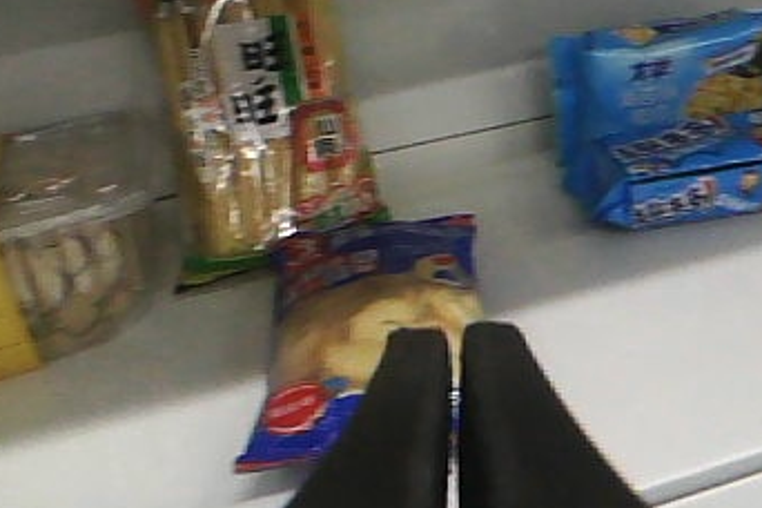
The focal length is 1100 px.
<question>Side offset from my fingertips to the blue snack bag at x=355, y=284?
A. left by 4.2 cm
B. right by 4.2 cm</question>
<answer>A. left by 4.2 cm</answer>
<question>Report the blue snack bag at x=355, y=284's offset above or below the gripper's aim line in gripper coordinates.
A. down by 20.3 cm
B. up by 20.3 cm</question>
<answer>A. down by 20.3 cm</answer>
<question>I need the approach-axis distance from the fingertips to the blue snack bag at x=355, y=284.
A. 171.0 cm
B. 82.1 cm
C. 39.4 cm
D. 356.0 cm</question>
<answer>C. 39.4 cm</answer>
